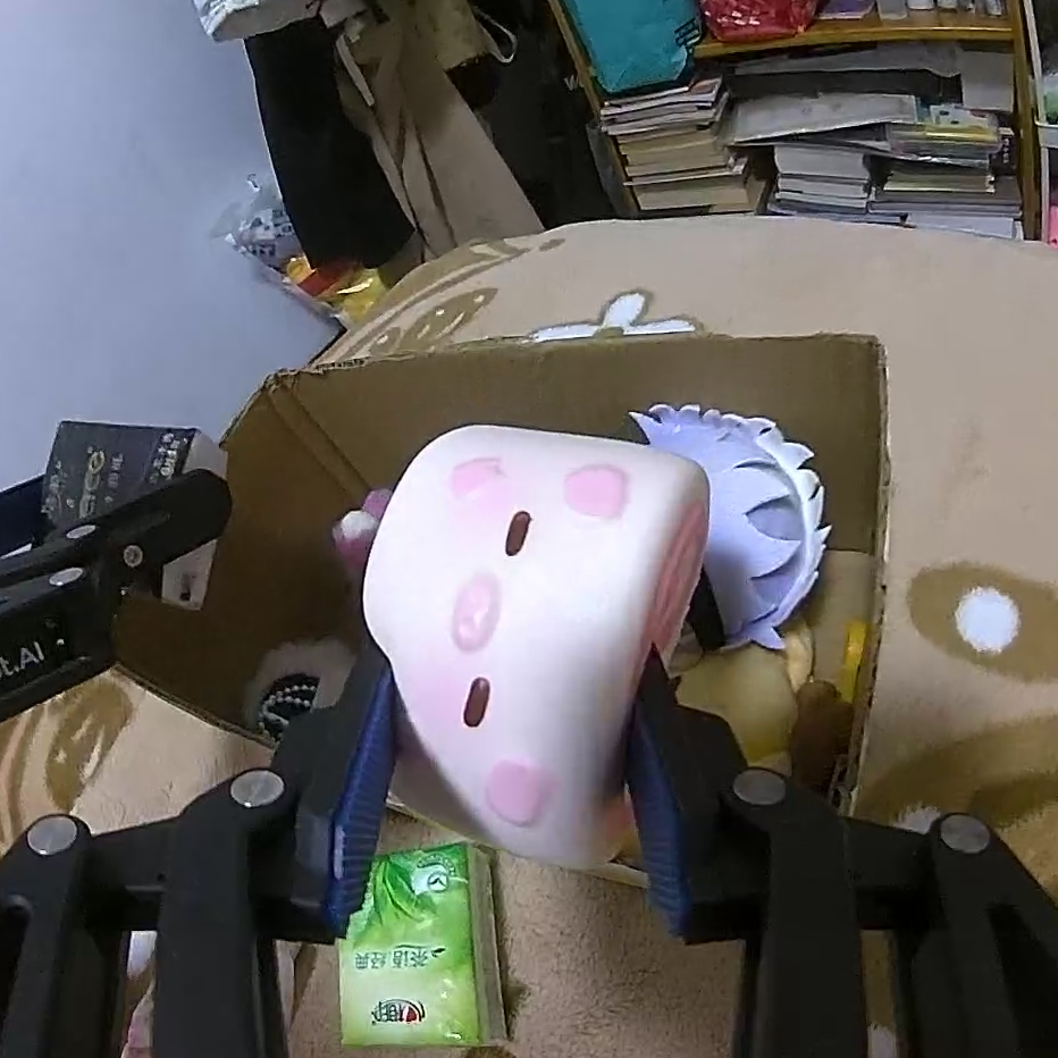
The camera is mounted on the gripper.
### Longest visible extent of the pink roll plush?
Options: 1.8 in | 1.2 in | 0.8 in | 2.7 in
2.7 in

### distance from the pink roll plush at (534, 644) to the green tissue packet at (420, 948)?
Options: 3.0 in | 6.4 in | 4.4 in | 2.0 in
6.4 in

### What distance is the green tissue packet from the camera at?
Options: 7.5 in | 13.9 in
7.5 in

